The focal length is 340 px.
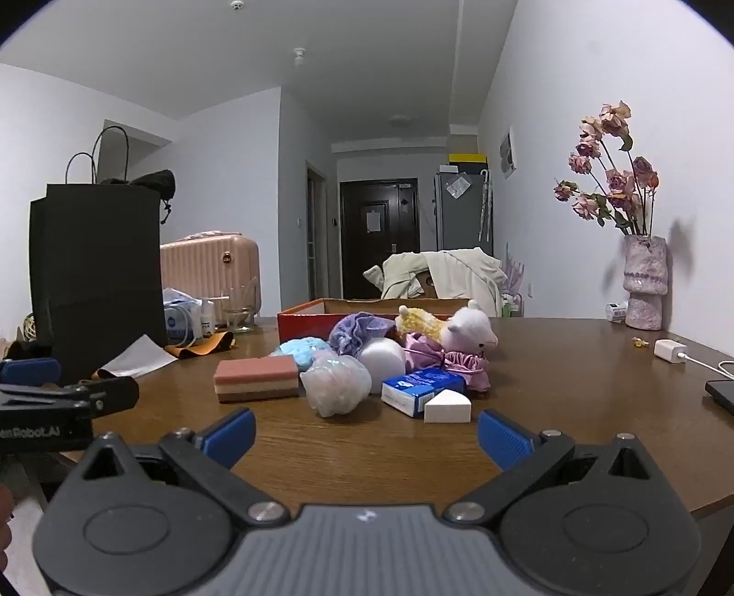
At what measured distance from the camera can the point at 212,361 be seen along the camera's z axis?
533 millimetres

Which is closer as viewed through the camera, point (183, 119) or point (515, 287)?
point (515, 287)

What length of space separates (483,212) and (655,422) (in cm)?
318.6

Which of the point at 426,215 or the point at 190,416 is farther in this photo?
the point at 426,215

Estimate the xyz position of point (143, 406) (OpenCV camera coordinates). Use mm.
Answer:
(-274, 92, 343)

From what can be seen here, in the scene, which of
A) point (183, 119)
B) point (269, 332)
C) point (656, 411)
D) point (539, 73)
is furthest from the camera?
point (183, 119)

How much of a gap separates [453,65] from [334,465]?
3.301 metres

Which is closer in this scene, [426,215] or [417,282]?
[417,282]

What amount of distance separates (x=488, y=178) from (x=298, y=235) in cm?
204.5

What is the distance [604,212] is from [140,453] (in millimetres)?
1002

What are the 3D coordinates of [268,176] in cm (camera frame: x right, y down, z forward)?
(-93.1, -144.1, 285.1)

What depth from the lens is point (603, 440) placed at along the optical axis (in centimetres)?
24.2

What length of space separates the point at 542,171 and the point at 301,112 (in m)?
2.868

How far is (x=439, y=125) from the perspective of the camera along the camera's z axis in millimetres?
3806

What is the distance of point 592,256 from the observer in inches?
43.52

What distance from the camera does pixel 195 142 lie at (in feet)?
9.414

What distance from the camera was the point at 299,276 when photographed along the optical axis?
3.580 meters

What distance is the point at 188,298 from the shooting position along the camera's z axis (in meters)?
0.704

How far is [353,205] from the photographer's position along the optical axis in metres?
4.946

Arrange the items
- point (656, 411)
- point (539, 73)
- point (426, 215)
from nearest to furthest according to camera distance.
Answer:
point (656, 411)
point (539, 73)
point (426, 215)

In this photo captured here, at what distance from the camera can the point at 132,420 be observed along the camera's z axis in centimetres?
30.5

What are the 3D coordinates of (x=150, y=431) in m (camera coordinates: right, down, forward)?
(-0.223, 0.102, 0.286)

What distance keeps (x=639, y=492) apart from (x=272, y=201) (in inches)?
127.63
